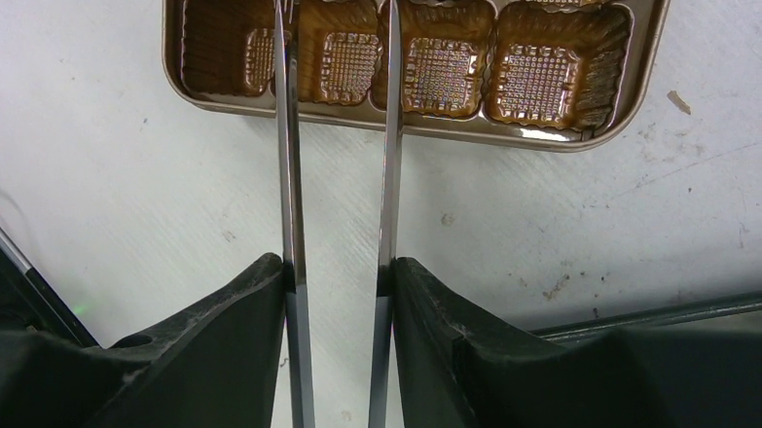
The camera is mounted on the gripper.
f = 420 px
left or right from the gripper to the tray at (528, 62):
right
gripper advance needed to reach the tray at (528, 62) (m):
0.088
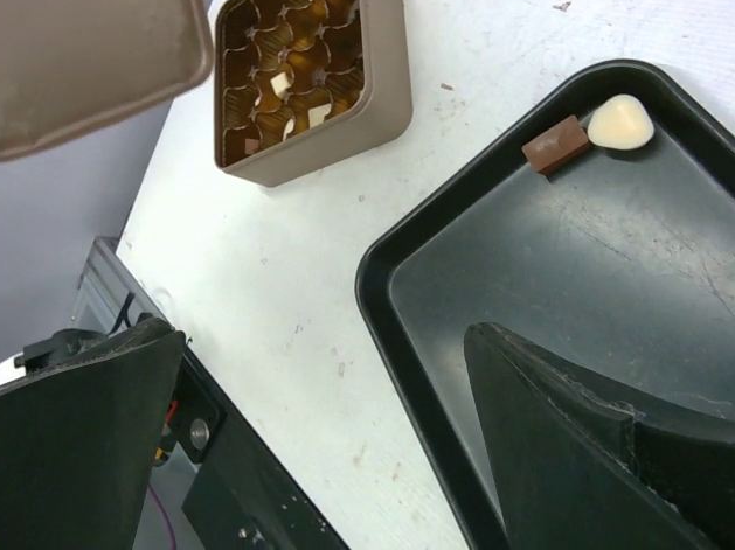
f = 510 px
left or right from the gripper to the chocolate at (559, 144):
right
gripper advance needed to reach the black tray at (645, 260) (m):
0.106
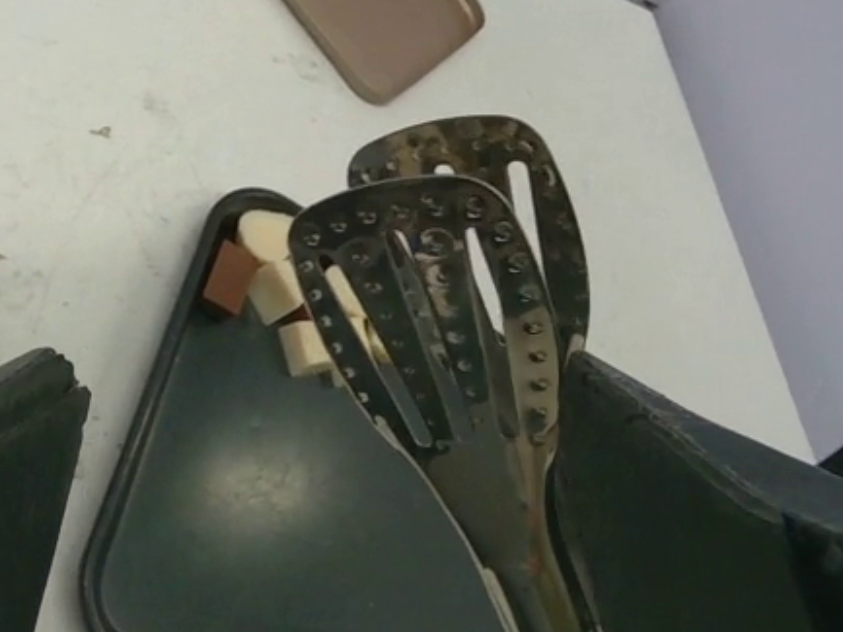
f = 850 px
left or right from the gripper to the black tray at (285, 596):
left
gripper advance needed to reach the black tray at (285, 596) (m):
0.047
